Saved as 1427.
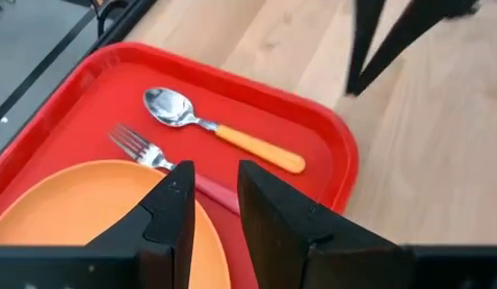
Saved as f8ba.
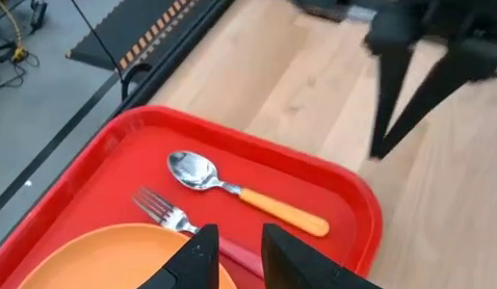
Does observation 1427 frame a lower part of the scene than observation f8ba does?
yes
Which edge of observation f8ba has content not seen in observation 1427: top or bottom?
top
